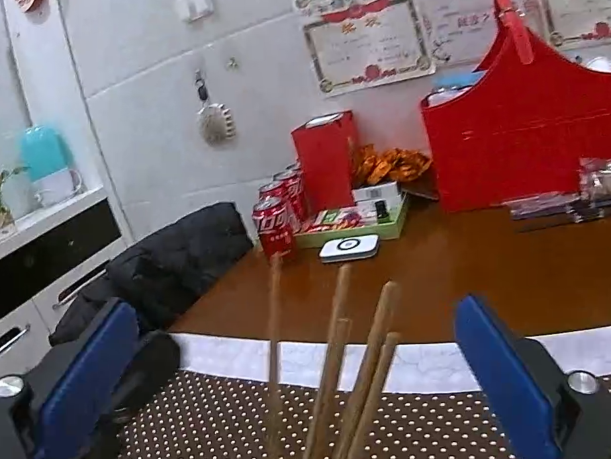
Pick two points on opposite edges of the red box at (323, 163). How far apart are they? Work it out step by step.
True span: about 11.4 cm
Opposite edges: (302, 169), (354, 156)
Span in the image = sqrt((354 - 302)^2 + (169 - 156)^2) = 54 px
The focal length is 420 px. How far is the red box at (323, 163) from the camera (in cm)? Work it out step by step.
Depth = focal length * true span / span in the image = 420 * 11.4 / 54 = 88.7 cm
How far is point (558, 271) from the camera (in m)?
0.458
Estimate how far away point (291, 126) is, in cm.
103.1
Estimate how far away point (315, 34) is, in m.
0.928
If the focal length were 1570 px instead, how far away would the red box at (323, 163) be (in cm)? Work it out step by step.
Depth = focal length * true span / span in the image = 1570 * 11.4 / 54 = 331.4 cm
